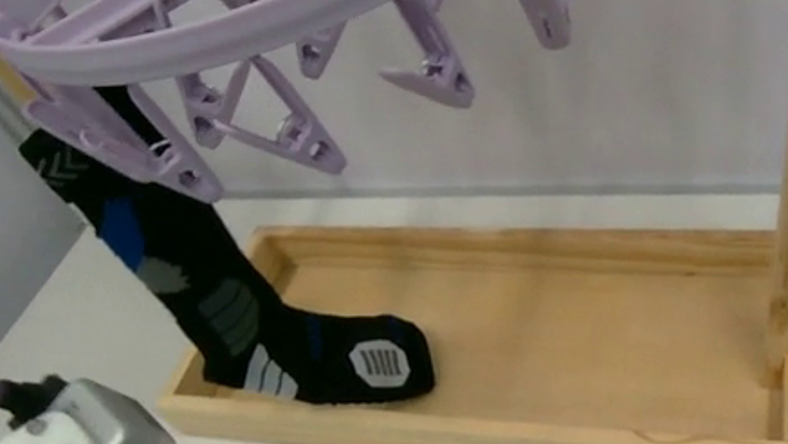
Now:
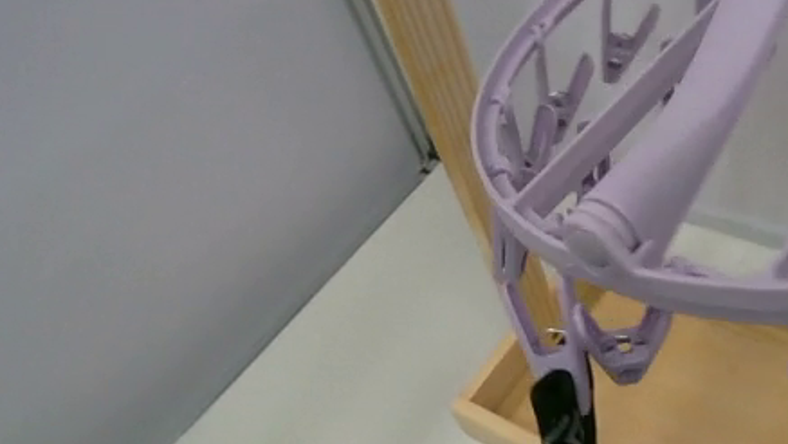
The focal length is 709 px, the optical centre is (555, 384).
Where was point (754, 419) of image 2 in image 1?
[451, 332]
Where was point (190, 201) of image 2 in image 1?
out of view
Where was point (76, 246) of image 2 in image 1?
out of view
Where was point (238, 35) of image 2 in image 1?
out of view
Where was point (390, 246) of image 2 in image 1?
[61, 294]
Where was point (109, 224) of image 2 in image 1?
out of view
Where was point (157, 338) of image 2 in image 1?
out of view
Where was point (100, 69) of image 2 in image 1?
out of view
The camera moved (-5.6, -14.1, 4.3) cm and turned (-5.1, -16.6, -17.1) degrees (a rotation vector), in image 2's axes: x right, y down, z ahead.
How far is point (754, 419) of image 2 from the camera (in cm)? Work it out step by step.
Same point in image 1: (451, 332)
Lens distortion: small
With the camera's turn undone = (451, 332) rotated by (5.1, 16.6, 17.1) degrees = (685, 270)
Parallax in y = 270 - 419 = -149 px
Pixels from centre = 270 - 384 = -114 px
Depth = (focal length · move down - pixels from centre · move ahead) / parallax = (709 · (-14.1) - (-114) · 4.3) / (-149) = (-9996.9 - (-490.2)) / (-149) = -9506.7 / (-149) = 63.8 cm
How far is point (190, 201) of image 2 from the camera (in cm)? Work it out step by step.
Same point in image 1: out of view, so can't triangulate
Depth ≈ 78.3 cm
